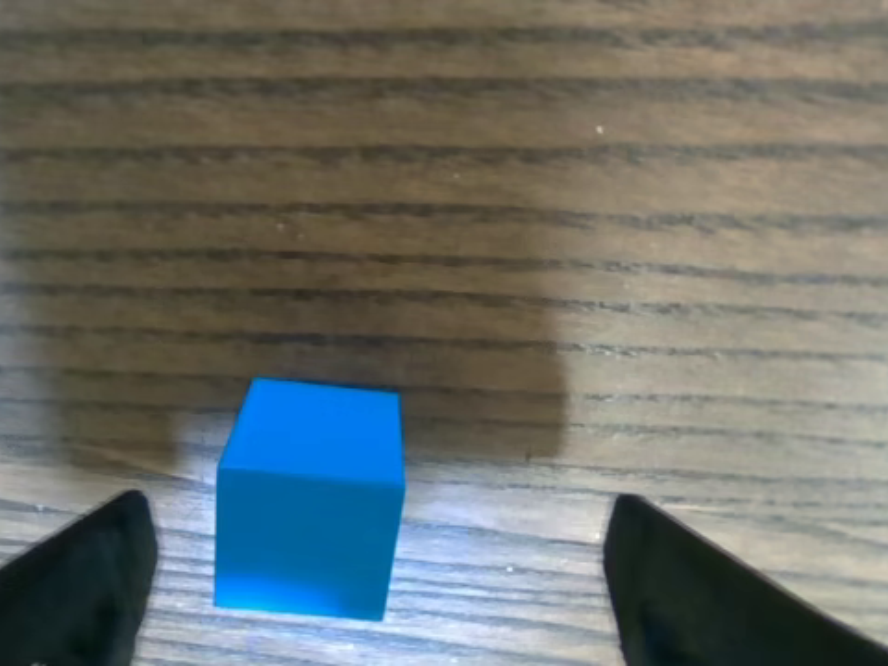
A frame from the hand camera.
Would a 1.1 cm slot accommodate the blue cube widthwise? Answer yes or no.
No.
